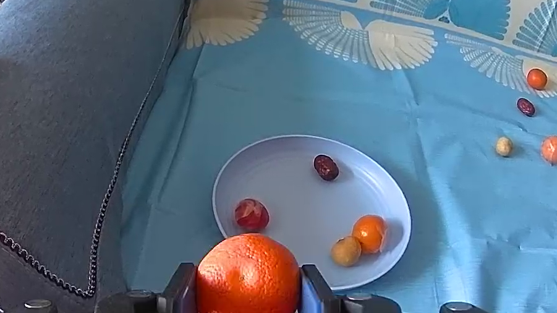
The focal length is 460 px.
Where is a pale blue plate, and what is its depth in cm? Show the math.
Position in the image: (313, 212)
Edge pixels: (227, 161), (405, 248)
Apparent size = √((405 - 227)² + (248 - 161)²) = 198 px
True size ≈ 20.0 cm
Depth = focal length · true size / apparent size = 460 · 20.0 / 198 = 46.5 cm
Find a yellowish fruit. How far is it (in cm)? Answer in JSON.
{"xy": [344, 253], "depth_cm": 41.0}
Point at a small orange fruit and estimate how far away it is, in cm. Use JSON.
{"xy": [248, 281], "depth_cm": 13.4}
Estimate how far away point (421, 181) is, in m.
0.518
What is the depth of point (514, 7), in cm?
72.8
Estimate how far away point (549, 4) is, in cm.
71.2
